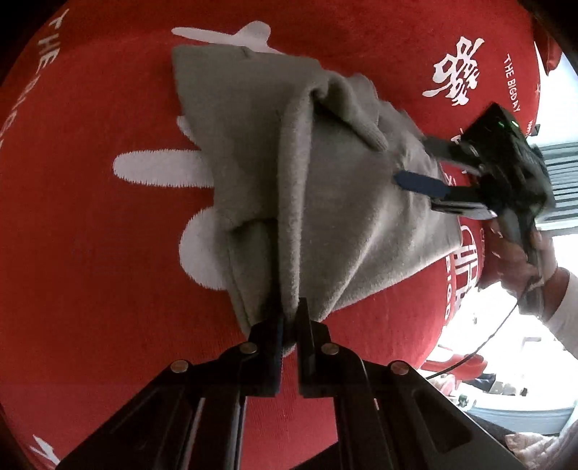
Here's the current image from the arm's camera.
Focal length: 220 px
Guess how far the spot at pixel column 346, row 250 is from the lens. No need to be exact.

6 inches

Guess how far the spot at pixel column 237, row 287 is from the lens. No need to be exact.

5 inches

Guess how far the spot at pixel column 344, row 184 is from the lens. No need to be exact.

7 inches

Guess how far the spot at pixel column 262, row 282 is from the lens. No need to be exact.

5 inches

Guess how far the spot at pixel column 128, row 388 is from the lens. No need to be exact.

3 inches

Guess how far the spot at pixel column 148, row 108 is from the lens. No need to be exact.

5 inches

